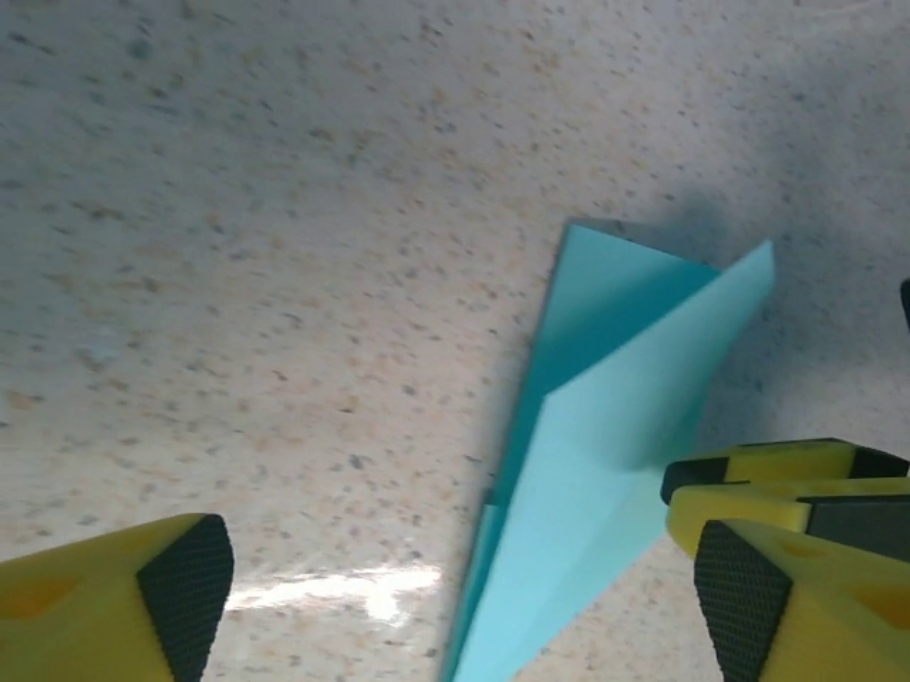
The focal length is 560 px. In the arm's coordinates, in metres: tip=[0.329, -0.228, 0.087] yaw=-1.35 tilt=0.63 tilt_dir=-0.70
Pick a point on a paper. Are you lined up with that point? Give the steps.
Paper: at (610, 426)
Spot straight below the gripper: (329, 434)
Error right in the picture ≈ 0.087 m
Error up in the picture ≈ -0.004 m
Picture right, in the arm's axes = (cos(yaw), sin(yaw)) = (cos(-1.35), sin(-1.35)) = (0.219, -0.976)
Picture up, in the arm's axes = (-sin(yaw), cos(yaw)) = (0.976, 0.219)
Move = error right * picture right + error up * picture up = 0.087 * (0.219, -0.976) + (-0.004) * (0.976, 0.219) = (0.015, -0.086) m
Target = tip + move = (0.329, -0.228) + (0.015, -0.086) = (0.344, -0.314) m
Length of the move = sqrt(0.015^2 + (-0.086)^2) = 0.087 m
Lined up (within 0.02 m)? 0.087 >= 0.02, so no
